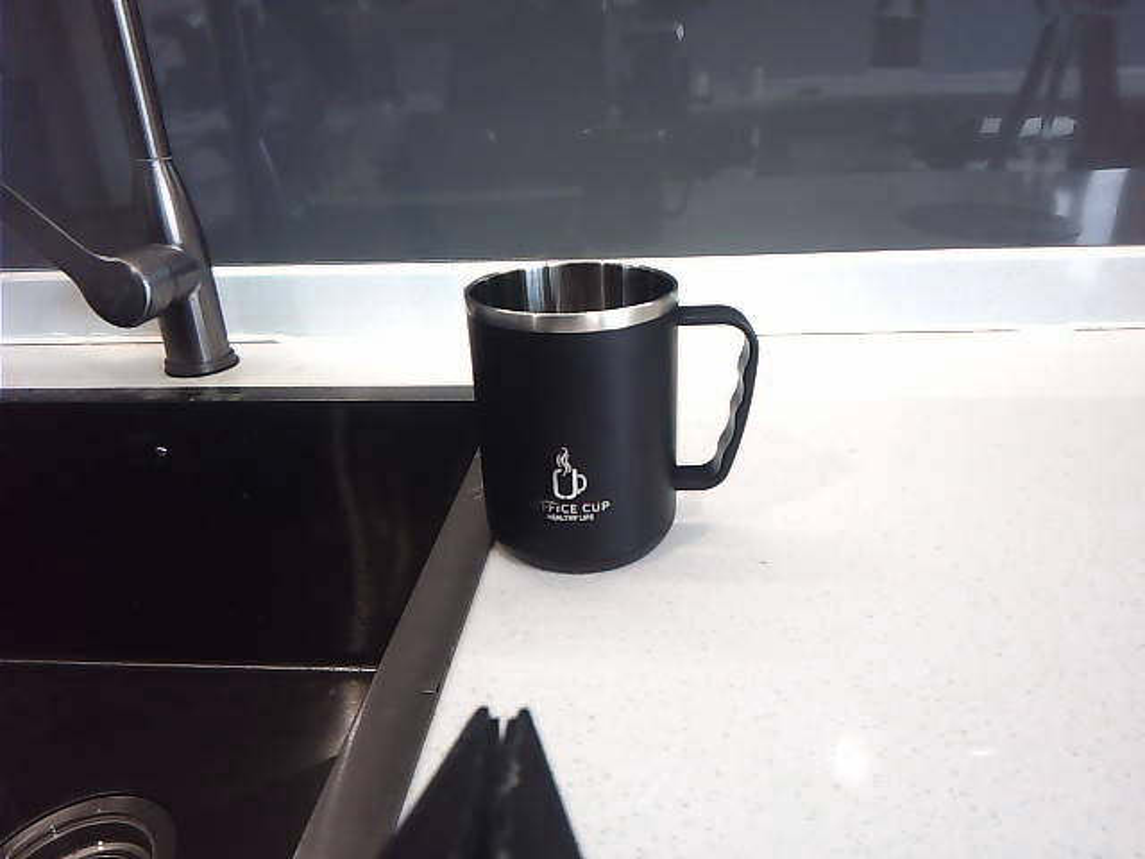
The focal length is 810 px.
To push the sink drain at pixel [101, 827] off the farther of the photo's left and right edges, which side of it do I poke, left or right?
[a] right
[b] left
b
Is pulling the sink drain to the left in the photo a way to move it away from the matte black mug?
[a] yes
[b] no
a
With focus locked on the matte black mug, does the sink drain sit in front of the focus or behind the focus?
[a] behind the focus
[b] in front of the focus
a
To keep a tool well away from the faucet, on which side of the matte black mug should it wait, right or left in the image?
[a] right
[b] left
a
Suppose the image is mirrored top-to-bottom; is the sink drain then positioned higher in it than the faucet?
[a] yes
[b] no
a
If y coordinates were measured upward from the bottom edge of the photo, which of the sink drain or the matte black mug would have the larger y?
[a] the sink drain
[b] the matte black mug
b
